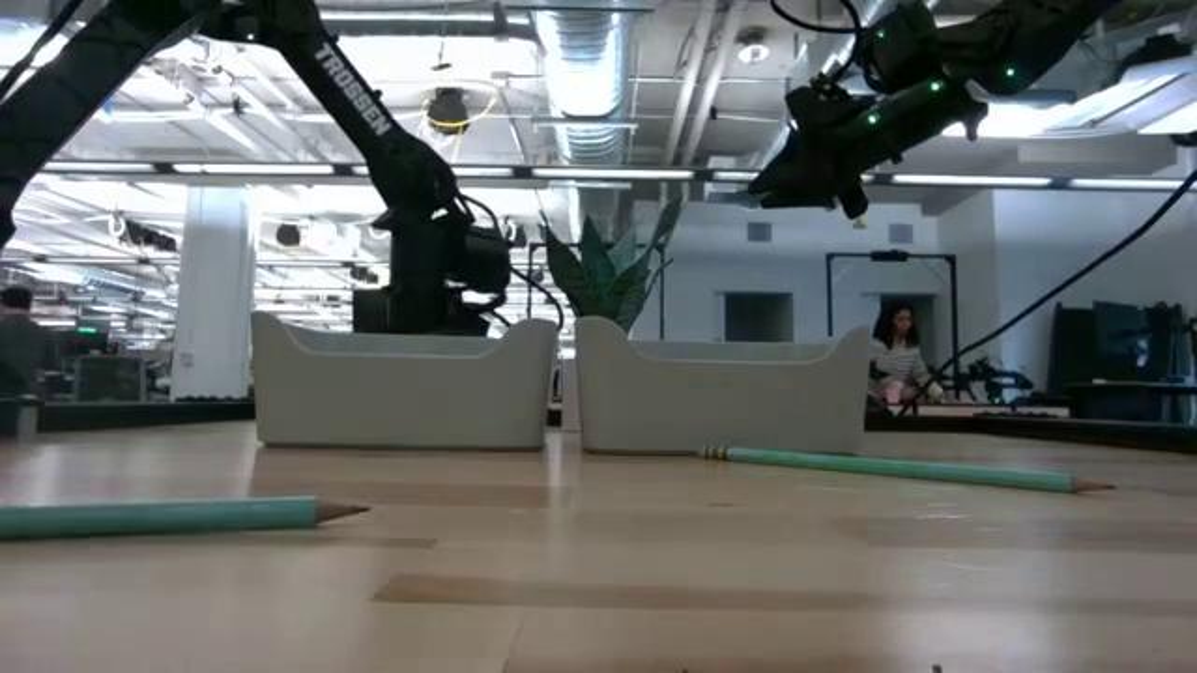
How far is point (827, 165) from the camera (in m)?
0.64
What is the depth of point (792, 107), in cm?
57.0
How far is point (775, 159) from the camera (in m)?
0.63
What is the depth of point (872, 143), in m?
0.59
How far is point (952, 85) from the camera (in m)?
0.56
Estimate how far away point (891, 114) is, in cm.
58.3
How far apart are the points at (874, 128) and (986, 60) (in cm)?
10.0
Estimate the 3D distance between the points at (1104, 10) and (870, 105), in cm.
18.2
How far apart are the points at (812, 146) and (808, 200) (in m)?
0.11
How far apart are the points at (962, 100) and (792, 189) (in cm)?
17.6
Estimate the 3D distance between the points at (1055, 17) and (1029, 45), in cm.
2.4
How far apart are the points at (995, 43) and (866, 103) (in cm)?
11.4
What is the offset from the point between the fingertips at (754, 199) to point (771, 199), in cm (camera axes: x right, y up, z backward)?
2.2, 0.2, -1.1
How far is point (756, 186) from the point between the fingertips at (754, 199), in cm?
2.9
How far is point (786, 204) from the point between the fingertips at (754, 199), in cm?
3.6
